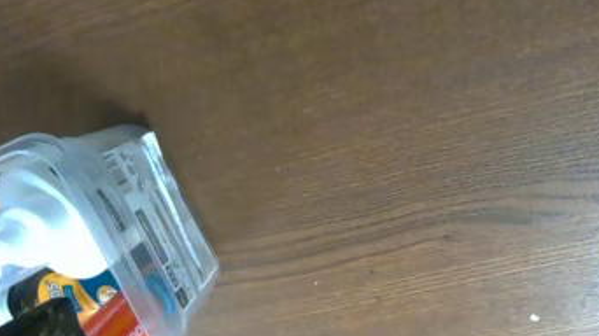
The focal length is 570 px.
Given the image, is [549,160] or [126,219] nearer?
[126,219]

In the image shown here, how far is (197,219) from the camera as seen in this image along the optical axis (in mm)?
360

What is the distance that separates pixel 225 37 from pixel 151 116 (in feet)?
0.220

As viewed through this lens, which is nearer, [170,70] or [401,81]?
[401,81]

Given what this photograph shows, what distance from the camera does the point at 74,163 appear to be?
0.872 ft

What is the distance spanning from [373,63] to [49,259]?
185mm

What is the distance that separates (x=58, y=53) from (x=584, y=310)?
346mm

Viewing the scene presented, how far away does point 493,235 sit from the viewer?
1.060 ft

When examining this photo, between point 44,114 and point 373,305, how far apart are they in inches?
9.18

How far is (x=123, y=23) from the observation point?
336mm

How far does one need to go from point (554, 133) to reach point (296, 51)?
0.150m

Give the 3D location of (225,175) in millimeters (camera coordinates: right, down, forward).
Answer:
(-44, 4, 348)

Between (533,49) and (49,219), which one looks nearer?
(49,219)

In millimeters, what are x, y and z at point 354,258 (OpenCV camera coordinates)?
(34, 54, 345)

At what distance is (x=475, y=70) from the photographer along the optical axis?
0.300 metres

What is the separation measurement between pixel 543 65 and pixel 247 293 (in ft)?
0.732

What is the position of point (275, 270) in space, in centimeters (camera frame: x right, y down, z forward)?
(-1.3, 6.2, 35.8)

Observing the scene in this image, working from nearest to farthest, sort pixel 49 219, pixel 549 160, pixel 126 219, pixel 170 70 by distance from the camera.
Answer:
pixel 49 219
pixel 126 219
pixel 549 160
pixel 170 70

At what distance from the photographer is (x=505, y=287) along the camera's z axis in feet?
1.083

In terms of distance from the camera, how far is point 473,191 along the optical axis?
319mm

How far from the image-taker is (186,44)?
13.04 inches

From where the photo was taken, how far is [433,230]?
33.0 cm

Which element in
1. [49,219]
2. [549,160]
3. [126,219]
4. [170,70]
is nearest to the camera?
[49,219]
